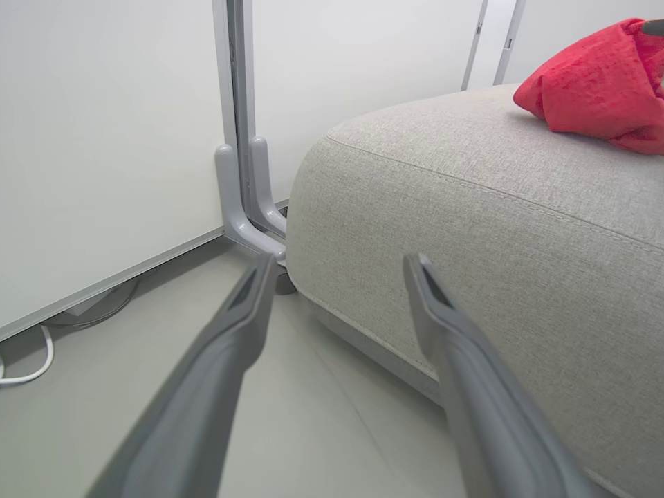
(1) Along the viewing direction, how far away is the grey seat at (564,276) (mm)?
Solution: 251 mm
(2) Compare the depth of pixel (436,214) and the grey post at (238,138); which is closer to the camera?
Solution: Pixel (436,214)
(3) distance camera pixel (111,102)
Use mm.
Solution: 453 mm
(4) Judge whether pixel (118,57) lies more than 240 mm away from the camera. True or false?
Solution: True
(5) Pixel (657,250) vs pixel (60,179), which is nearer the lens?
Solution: Pixel (657,250)
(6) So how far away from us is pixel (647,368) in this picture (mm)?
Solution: 228 mm
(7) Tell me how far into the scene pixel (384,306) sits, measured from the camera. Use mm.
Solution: 387 mm
